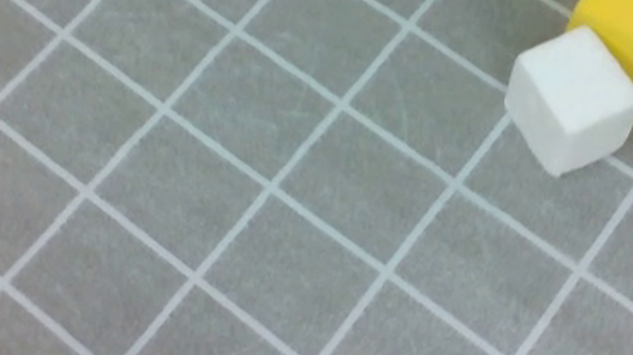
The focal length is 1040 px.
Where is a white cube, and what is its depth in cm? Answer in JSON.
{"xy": [573, 100], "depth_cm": 33.2}
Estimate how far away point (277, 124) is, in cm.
36.6
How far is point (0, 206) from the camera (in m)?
0.354
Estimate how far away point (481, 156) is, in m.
0.362
